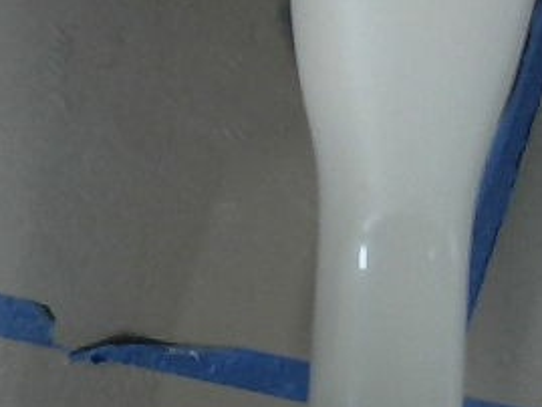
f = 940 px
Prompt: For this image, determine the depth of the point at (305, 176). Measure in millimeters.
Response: 198

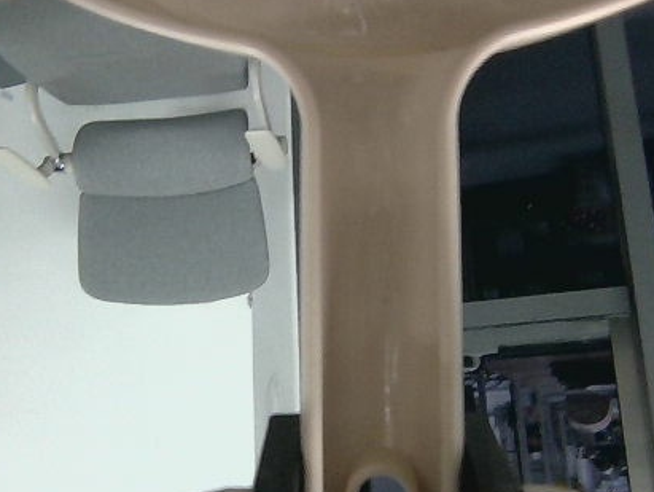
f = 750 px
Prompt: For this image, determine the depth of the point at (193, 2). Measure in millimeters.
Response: 167

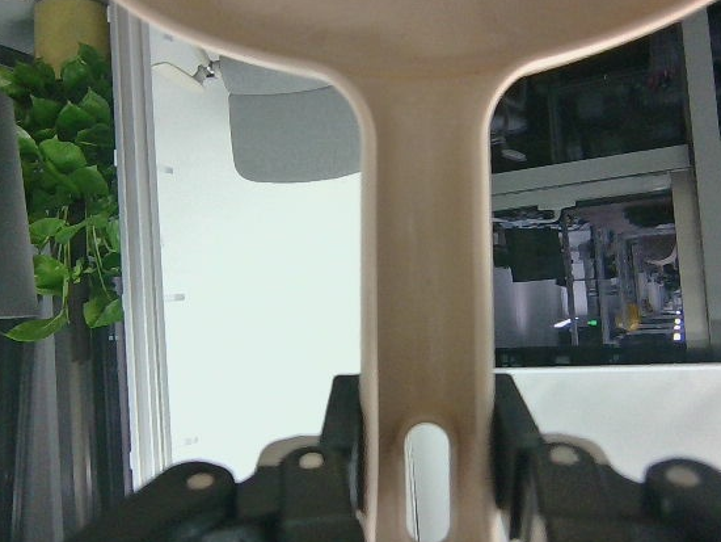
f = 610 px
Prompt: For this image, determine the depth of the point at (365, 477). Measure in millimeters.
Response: 132

